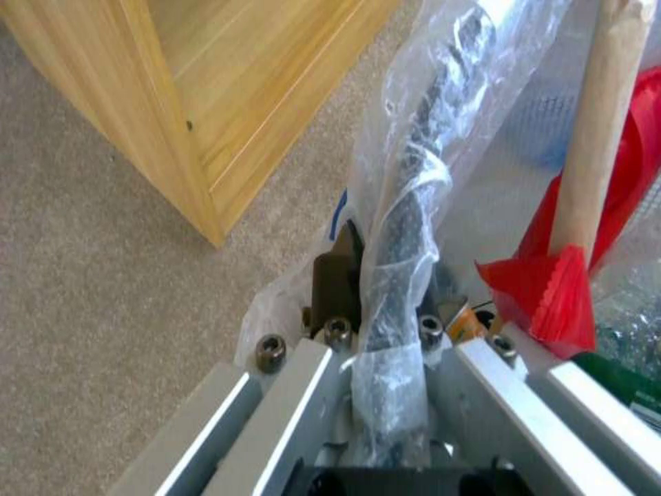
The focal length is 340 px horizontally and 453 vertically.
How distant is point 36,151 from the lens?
50.6cm

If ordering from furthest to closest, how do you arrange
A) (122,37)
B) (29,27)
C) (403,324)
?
(29,27), (122,37), (403,324)

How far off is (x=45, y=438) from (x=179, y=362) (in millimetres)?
153

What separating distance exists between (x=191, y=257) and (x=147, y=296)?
0.067 meters

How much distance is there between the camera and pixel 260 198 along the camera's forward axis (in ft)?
1.686

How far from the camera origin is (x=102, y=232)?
47.3 centimetres

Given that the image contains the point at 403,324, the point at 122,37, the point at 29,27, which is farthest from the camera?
the point at 29,27

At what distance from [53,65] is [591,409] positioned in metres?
0.600

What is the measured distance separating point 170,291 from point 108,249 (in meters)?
0.103

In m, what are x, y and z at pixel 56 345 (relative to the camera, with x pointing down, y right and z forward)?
(0.090, -0.341, 0.416)

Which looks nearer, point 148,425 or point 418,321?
point 418,321

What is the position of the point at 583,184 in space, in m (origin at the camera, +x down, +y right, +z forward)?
(-0.018, 0.093, 0.120)

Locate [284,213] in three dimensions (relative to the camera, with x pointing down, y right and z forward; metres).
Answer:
(-0.042, -0.067, 0.510)

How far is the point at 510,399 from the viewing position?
7.1 centimetres

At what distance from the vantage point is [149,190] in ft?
1.645

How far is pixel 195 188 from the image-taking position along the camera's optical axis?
375 millimetres

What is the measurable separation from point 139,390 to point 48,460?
0.337 feet

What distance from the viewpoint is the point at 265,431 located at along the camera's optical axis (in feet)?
0.228

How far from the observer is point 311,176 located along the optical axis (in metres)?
0.533

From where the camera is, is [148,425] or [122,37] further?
[148,425]

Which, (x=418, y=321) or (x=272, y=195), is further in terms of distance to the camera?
(x=272, y=195)

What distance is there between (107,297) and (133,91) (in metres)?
0.241

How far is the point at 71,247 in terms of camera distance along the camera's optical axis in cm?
46.1
